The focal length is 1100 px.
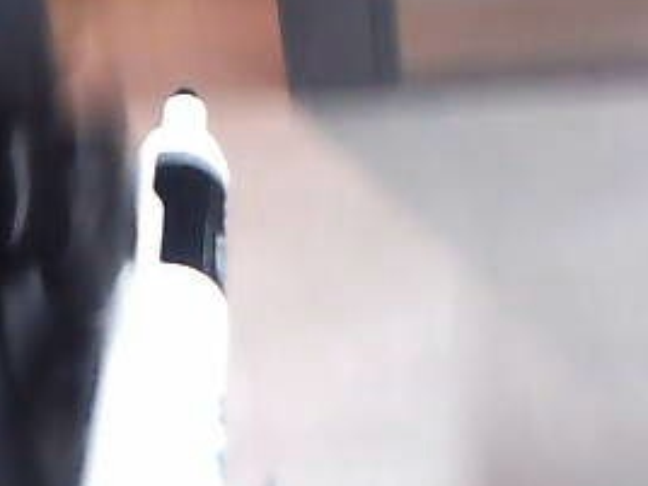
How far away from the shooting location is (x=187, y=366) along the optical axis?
10.3 centimetres

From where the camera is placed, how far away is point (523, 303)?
196.3 centimetres

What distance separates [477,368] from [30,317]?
1.715 meters

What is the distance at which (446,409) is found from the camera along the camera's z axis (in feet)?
5.564

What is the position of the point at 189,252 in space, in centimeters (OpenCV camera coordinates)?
(-1.5, 0.1, 11.9)

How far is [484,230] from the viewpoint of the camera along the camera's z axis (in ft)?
7.344

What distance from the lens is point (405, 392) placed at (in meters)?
1.743

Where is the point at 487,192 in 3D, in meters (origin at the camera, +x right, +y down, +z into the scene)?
(0.353, -0.111, 2.415)

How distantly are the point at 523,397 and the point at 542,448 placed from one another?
0.127 metres

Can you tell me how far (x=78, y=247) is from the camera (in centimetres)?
11.4

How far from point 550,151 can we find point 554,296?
696 mm

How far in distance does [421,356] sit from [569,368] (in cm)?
23.2

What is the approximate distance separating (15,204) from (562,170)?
244.9 centimetres

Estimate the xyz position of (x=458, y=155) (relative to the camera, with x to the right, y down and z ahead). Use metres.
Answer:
(0.316, -0.206, 2.618)

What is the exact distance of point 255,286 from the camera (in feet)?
6.938

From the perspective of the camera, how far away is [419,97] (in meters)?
3.028

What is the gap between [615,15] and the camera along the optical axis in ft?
9.263
